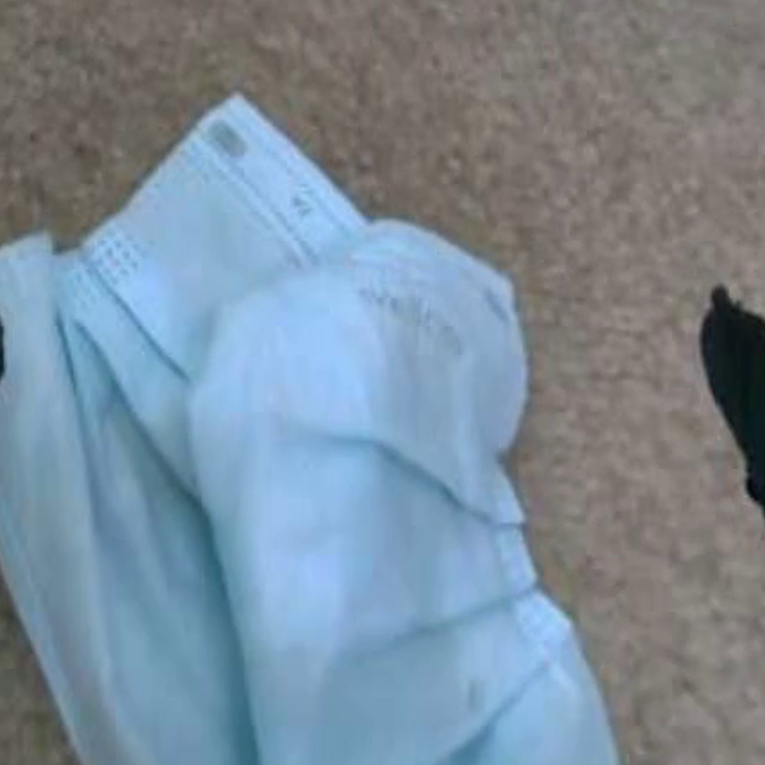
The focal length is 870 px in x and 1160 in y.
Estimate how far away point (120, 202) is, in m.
0.16
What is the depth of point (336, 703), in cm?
12.9
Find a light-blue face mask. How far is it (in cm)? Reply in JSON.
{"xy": [248, 507], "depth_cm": 13.3}
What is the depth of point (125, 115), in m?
0.17
